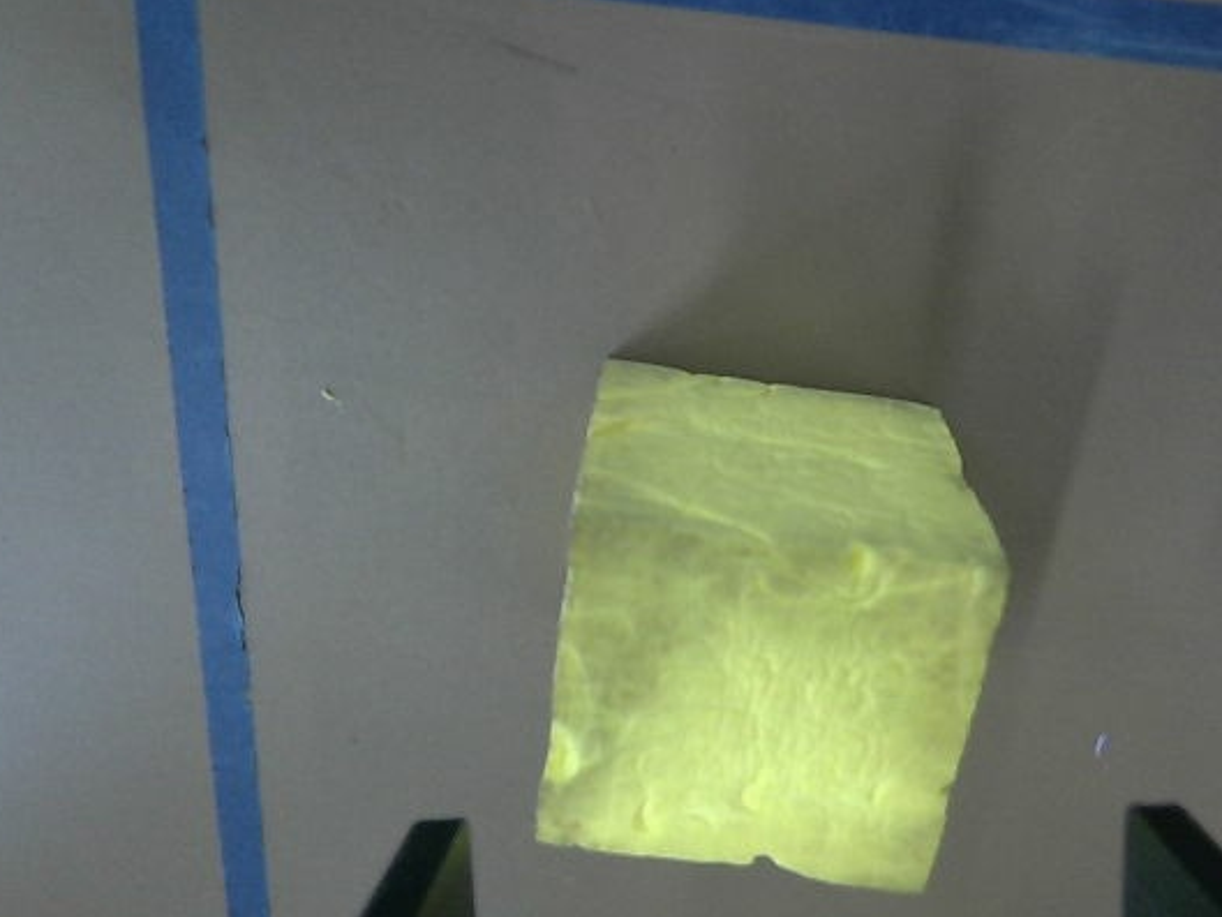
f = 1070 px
[request] Any idea how wide the yellow block is in millimetres?
[reply] 59 millimetres
[request] If you measured from the camera, would the yellow block or the brown table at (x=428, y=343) be closer?
[reply] the yellow block
[request] Roughly how far is the yellow block at (x=768, y=661) from the brown table in the actual scene in millimetres?
[reply] 88 millimetres
